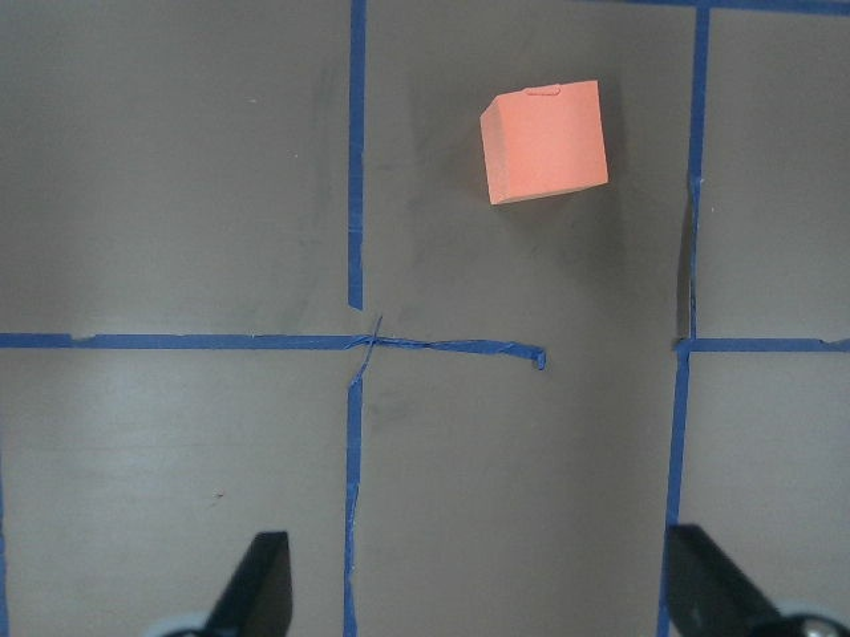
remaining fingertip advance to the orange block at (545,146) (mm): 225
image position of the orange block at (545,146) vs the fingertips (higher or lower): higher
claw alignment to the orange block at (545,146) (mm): right 57; up 136
